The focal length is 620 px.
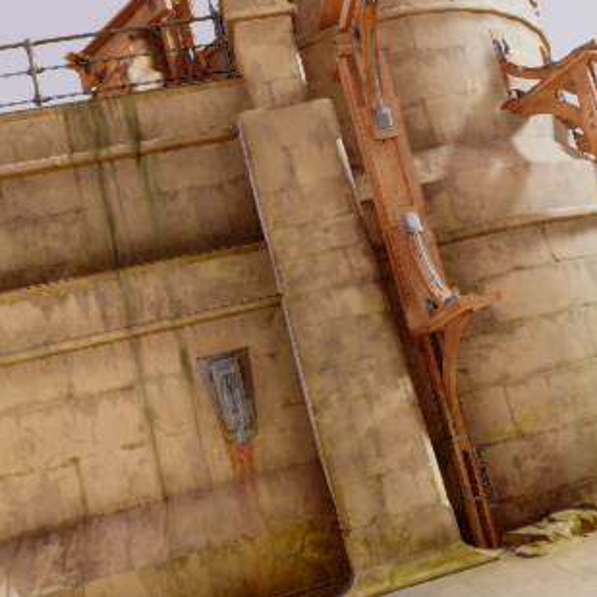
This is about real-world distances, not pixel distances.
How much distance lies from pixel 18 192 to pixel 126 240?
130 centimetres

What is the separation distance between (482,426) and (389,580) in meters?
1.93

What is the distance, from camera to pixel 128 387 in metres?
6.65

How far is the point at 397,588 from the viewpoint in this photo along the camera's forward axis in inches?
216

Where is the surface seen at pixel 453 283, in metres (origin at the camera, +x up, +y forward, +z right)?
(0.16, 6.82, 1.74)

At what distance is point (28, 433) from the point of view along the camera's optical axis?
6.49 meters

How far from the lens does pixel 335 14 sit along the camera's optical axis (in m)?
7.76

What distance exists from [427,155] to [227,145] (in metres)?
2.39

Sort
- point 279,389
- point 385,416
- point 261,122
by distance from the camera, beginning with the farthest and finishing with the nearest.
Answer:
point 261,122 > point 279,389 > point 385,416

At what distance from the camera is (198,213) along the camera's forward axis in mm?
7328

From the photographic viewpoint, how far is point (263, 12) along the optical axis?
25.0 feet

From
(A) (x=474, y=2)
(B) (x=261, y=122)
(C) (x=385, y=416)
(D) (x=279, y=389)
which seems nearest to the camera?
(C) (x=385, y=416)

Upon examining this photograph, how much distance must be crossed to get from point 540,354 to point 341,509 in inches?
109

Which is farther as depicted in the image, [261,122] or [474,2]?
[474,2]

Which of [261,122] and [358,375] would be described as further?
[261,122]

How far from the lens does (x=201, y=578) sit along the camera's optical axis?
589cm

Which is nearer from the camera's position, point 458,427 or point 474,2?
point 458,427

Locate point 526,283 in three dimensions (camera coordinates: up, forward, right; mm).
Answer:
(163, 6836, 2581)

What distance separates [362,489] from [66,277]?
3982 mm

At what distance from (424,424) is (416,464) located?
436mm

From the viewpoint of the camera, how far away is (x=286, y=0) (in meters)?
8.22

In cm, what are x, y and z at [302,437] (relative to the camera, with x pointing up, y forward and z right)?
(-153, 664, 6)

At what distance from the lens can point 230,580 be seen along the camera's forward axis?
19.3 ft
